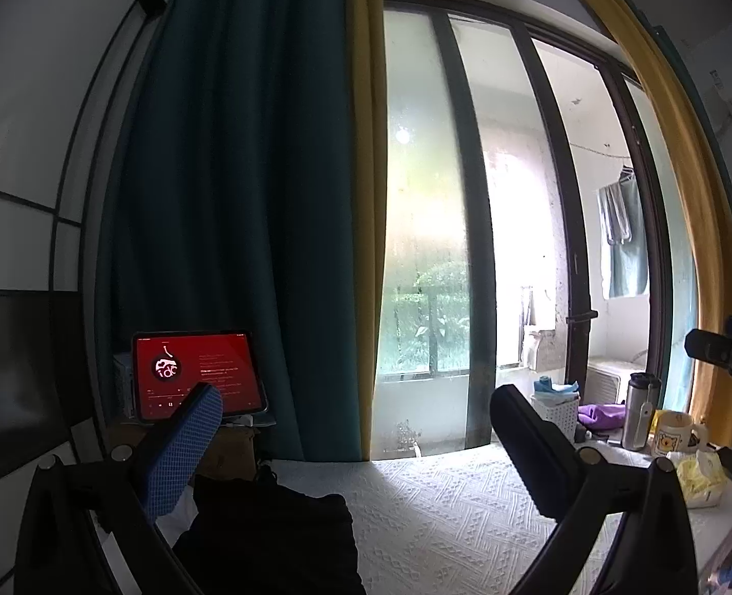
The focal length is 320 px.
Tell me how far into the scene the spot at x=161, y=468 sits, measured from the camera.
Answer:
About 6.7 cm.
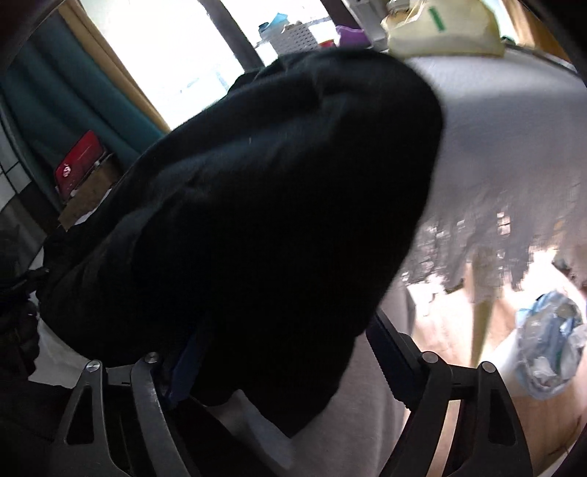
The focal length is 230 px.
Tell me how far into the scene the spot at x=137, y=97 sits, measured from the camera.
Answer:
About 41.9 cm.
